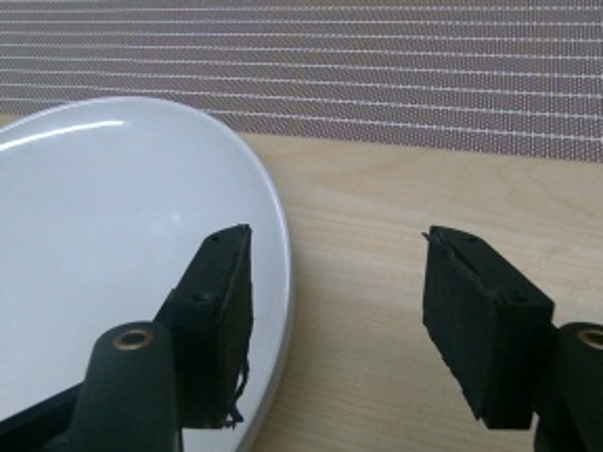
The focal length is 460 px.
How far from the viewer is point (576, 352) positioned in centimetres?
6.6

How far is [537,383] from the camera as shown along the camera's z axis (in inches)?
2.82

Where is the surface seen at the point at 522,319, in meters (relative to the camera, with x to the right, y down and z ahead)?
(0.034, 0.014, 0.070)

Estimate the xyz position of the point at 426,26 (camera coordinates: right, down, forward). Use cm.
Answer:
(6.8, -10.9, 24.8)

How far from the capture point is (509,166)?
192mm

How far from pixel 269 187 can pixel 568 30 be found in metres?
0.18

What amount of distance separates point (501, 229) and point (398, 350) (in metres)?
0.06

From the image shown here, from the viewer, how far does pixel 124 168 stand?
220mm

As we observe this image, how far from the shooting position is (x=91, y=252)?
206mm

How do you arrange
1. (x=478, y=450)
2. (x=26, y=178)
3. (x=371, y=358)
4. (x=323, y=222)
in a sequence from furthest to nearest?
(x=26, y=178) → (x=323, y=222) → (x=371, y=358) → (x=478, y=450)

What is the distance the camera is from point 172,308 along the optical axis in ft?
0.23

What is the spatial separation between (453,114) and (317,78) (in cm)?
7.4

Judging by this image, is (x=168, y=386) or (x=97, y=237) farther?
(x=97, y=237)

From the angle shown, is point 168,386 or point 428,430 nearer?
point 168,386

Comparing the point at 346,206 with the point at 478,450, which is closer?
the point at 478,450

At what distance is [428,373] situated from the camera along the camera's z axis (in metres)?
0.16

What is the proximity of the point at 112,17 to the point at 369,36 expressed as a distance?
0.595 feet

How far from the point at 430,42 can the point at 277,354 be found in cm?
18.3

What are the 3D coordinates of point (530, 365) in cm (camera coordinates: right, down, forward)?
(3.6, 2.2, 7.2)

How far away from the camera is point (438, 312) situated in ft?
0.30

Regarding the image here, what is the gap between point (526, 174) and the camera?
18.9cm

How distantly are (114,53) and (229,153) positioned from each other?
156 mm

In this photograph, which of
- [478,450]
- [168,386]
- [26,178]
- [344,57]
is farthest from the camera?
[344,57]
